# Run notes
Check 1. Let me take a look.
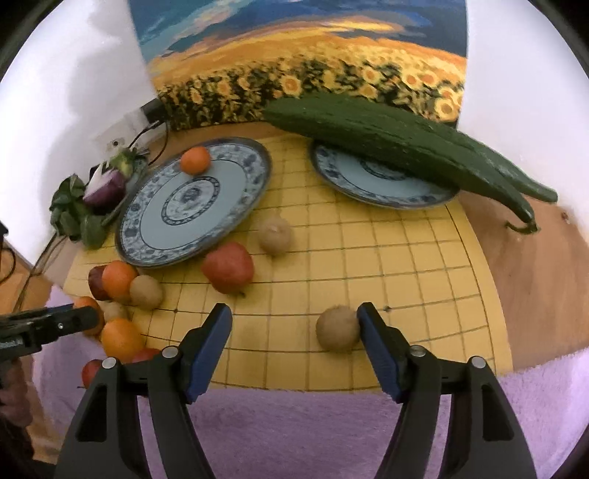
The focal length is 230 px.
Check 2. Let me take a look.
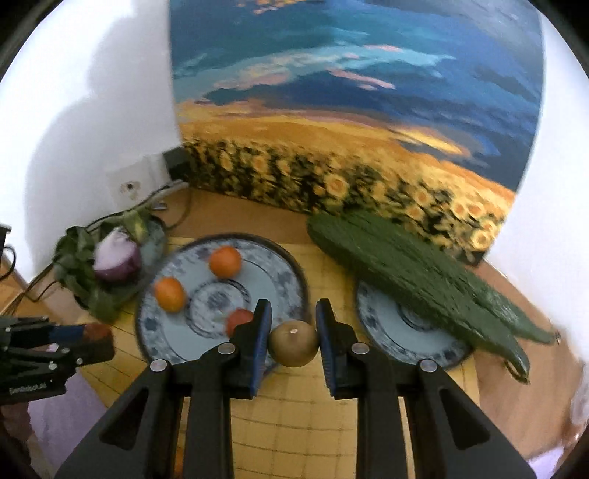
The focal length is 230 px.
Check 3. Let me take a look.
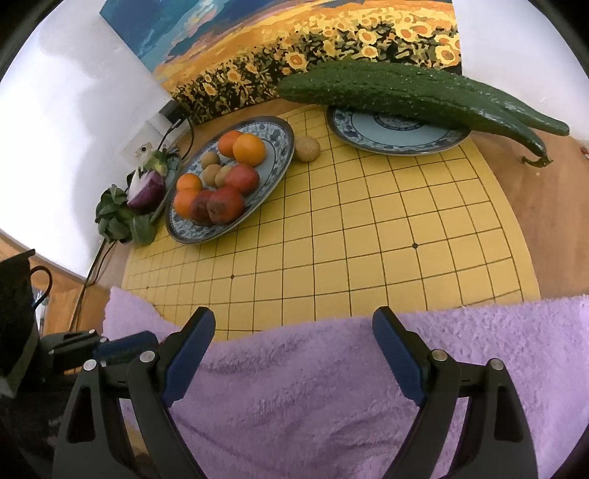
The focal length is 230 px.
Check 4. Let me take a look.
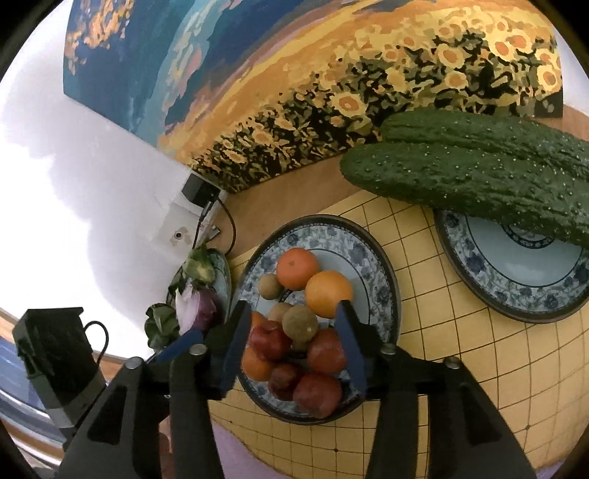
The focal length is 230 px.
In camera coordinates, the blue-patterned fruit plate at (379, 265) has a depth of 144 millimeters.
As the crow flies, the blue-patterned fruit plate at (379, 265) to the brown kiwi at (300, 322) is 65 millimeters.
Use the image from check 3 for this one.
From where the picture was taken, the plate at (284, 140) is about 216 millimeters away.
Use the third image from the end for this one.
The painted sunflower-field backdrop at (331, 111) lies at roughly 210 millimeters from the camera.
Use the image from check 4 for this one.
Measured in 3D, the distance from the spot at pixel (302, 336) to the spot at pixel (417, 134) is 153 millimeters.
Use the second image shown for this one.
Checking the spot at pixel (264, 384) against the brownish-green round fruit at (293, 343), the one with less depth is the brownish-green round fruit at (293, 343).
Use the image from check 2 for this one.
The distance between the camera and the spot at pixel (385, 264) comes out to 179 millimeters.
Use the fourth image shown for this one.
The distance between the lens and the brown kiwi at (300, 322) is 141 millimeters.
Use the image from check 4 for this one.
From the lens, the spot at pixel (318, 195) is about 242 millimeters away.
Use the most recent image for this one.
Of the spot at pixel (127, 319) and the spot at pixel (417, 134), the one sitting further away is the spot at pixel (127, 319).
